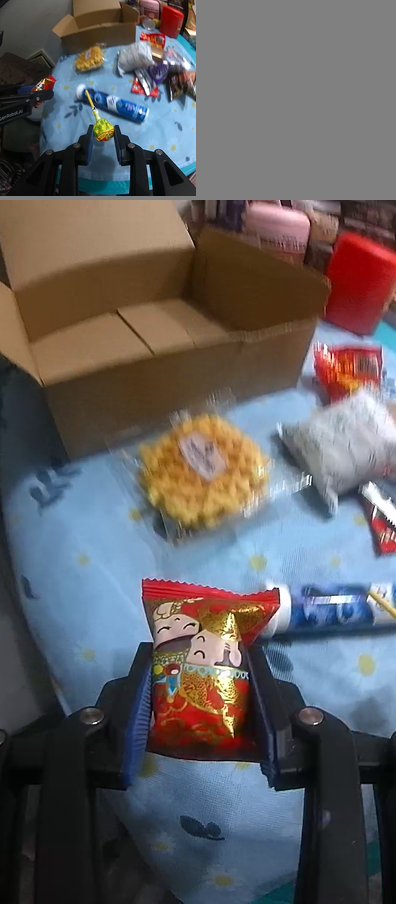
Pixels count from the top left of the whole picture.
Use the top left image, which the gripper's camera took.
Checking: how far is the red packet at x=44, y=84 from my camera right now? In centimetres, please. No need to be exact. Use a full sentence.
Answer: The red packet at x=44, y=84 is at a depth of 14 centimetres.
For this image, determine the depth of the blue biscuit tube at x=121, y=105. In centimetres, please. No need to be exact. Use a full sentence.
Answer: The depth of the blue biscuit tube at x=121, y=105 is 16 centimetres.
What's the distance from my viewpoint to the lollipop at x=103, y=131? In centimetres, please. No need to be exact. Use a full sentence.
Answer: The camera is separated from the lollipop at x=103, y=131 by 10 centimetres.
Find the depth of point x=164, y=139. In centimetres, please. No need to be exact. Use a full sentence.
Answer: Measured from the camera, point x=164, y=139 is 13 centimetres away.
Range to point x=166, y=48? In centimetres, please. No need to be exact. Use a full sentence.
Answer: The depth at point x=166, y=48 is 22 centimetres.
how far away is point x=133, y=97 from the camera in this shot
In centimetres, please. No need to be exact. Use a full sentence.
Answer: The estimated depth of point x=133, y=97 from the camera is 18 centimetres.
Let me know the depth of point x=35, y=73. In centimetres, please. No need to be exact. Use a full sentence.
Answer: The photo places point x=35, y=73 at a depth of 70 centimetres.
How distant is the blue biscuit tube at x=121, y=105 from the lollipop at x=103, y=131? In centimetres, please. No need to be exact. Use a full sentence.
Answer: distance from the lollipop at x=103, y=131 to the blue biscuit tube at x=121, y=105 is roughly 7 centimetres
